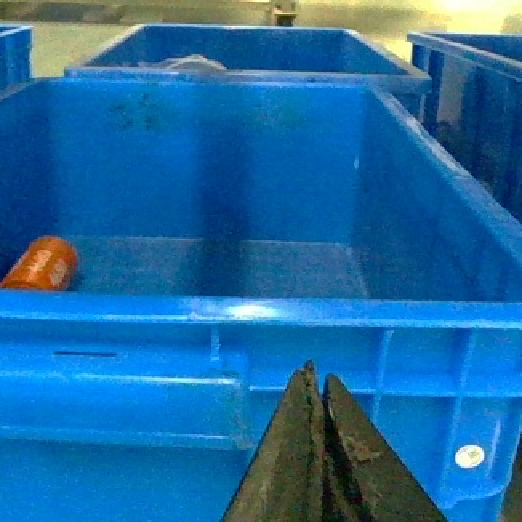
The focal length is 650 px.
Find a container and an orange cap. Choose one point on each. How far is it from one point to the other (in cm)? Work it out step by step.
Container: at (196, 311), depth: about 19.2 cm
Orange cap: at (42, 261), depth: about 49.6 cm
Gap across the image: about 14.0 cm
Depth gap = 49.6 - 19.2 = 30.4 cm
Straight-line distance = sqrt(gap across the image^2 + depth gap^2) = sqrt(14.0^2 + 30.4^2) = 33.5 cm
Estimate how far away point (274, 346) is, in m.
0.20
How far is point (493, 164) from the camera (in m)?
0.71
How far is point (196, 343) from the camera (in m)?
0.20
